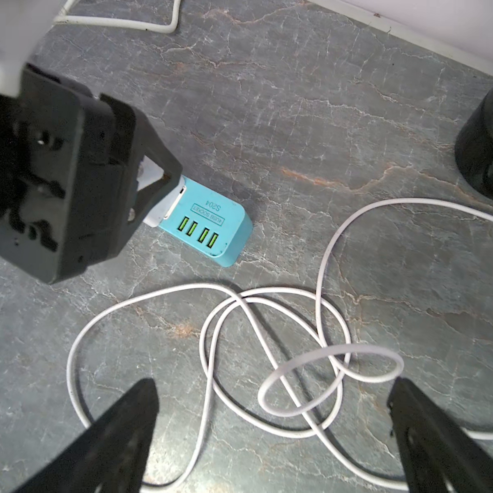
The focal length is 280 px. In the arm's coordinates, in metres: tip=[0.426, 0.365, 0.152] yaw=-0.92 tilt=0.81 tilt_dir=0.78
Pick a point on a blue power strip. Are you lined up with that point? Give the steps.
Blue power strip: at (209, 221)
Where the gripper would land if lowered vertically: (291, 370)
Offset right in the picture ≈ -0.064 m
Offset up in the picture ≈ 0.105 m
Picture right, in the arm's axes = (cos(yaw), sin(yaw)) = (cos(-0.92), sin(-0.92)) = (0.606, -0.796)
Picture up, in the arm's axes = (-sin(yaw), cos(yaw)) = (0.796, 0.606)
Move = offset right × picture right + offset up × picture up = -0.064 × (0.606, -0.796) + 0.105 × (0.796, 0.606) = (0.045, 0.115) m
Goal = tip + move = (0.426, 0.365) + (0.045, 0.115) = (0.471, 0.480) m
Distance to move = √(0.045² + 0.115²) = 0.123 m
Lined up (within 0.02 m)? 0.123 ≥ 0.02, so no
